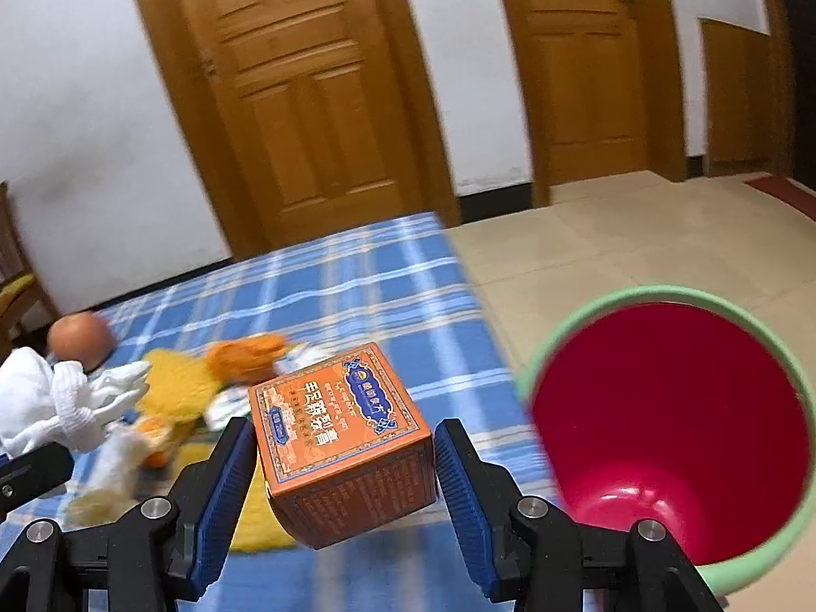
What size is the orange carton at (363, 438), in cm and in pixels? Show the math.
Physical span ≈ 4.4 cm
Edges: (264, 476), (422, 417)
Apparent span = sqrt((422 - 264)^2 + (476 - 417)^2) = 169 px
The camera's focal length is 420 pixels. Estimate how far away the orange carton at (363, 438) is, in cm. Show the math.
Depth = focal length * physical span / apparent span = 420 * 4.4 / 169 = 10.9 cm
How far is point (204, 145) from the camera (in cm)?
150.9
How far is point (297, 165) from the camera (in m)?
1.748
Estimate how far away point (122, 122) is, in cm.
134.6
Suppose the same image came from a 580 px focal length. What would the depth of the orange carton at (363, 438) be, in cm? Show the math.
Depth = focal length * physical span / apparent span = 580 * 4.4 / 169 = 15.1 cm
